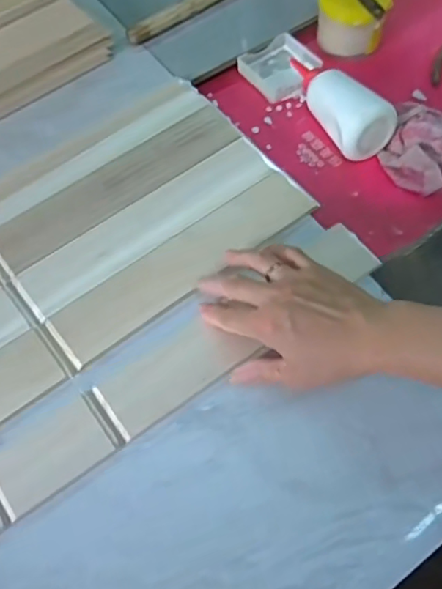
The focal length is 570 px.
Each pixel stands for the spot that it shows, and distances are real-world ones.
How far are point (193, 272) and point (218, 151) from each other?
0.474 feet

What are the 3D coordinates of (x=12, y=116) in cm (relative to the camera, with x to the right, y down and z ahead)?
(-22.7, -19.3, 62.9)

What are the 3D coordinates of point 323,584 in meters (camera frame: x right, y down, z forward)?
(0.074, 0.209, 0.403)

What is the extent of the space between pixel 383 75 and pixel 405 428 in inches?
16.74

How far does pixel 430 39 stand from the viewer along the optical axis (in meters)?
0.681

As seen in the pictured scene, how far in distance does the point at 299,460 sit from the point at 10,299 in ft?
0.950

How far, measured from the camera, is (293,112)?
0.650 metres

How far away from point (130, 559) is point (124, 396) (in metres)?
0.123

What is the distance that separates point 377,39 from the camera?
671 millimetres

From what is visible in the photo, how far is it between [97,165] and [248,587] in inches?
16.20

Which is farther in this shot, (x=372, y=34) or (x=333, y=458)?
(x=372, y=34)

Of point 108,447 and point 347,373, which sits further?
point 108,447

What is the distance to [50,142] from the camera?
615 mm

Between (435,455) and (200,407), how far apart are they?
191mm

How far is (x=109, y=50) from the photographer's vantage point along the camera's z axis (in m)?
0.660

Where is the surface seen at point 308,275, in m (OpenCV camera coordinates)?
(0.069, -0.015, 0.443)

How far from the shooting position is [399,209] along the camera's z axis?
572 mm

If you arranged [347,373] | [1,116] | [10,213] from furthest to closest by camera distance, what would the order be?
[1,116], [10,213], [347,373]

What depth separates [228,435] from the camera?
0.453 meters

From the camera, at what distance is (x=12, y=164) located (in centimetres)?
60.4

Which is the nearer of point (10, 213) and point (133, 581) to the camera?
point (133, 581)

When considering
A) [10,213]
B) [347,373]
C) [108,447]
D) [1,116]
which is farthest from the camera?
[1,116]

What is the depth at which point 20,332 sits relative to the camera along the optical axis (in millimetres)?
499
